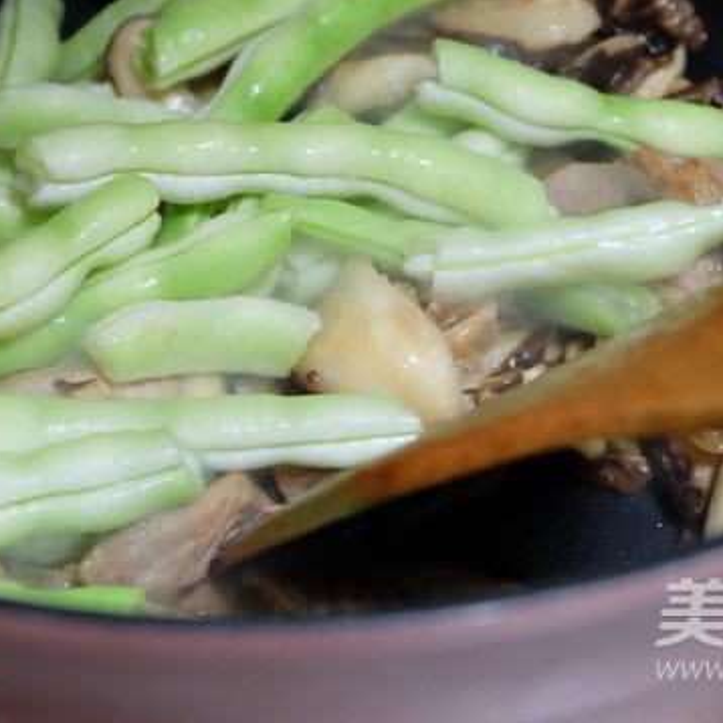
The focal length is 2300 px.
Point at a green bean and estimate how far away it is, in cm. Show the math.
Location: (285, 166)
Edge pixels: (19, 150), (540, 182)
Size in pixels = √((540 - 19)² + (182 - 150)²) = 522 px
True size ≈ 8.0 cm
Depth = focal length × true size / size in pixels = 2300 × 8.0 / 522 = 35.2 cm
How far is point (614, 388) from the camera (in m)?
0.268
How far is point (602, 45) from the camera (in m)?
0.392
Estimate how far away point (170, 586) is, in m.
0.321
